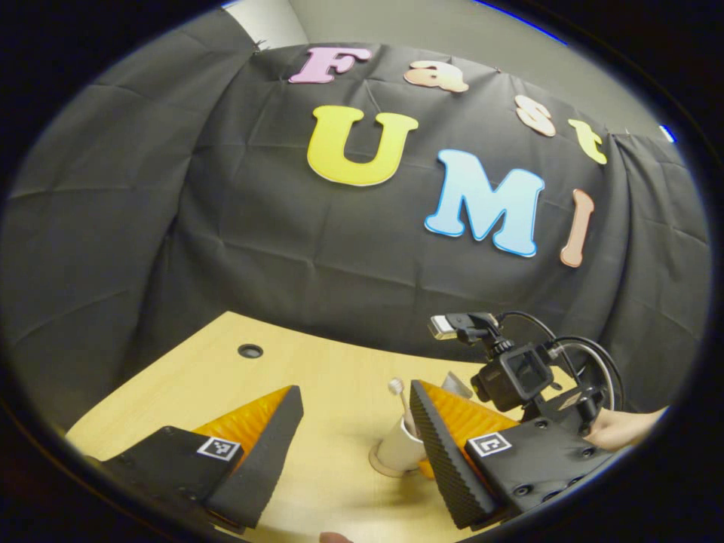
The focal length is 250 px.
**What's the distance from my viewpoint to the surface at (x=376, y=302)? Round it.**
approx. 77 centimeters

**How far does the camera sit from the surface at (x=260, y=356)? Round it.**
approx. 51 centimeters

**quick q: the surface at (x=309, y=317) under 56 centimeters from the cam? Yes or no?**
no

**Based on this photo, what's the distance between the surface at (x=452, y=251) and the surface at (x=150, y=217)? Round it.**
approx. 109 centimeters

